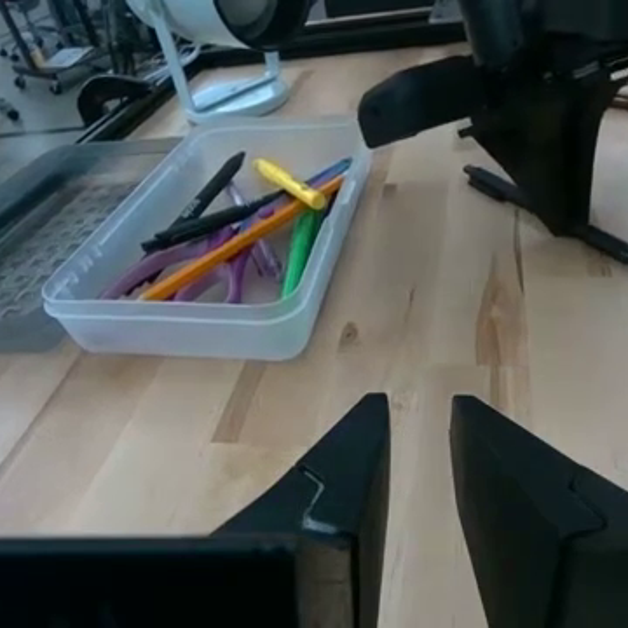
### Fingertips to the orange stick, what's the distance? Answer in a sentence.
The orange stick sits 229 millimetres from the gripper's fingertips.

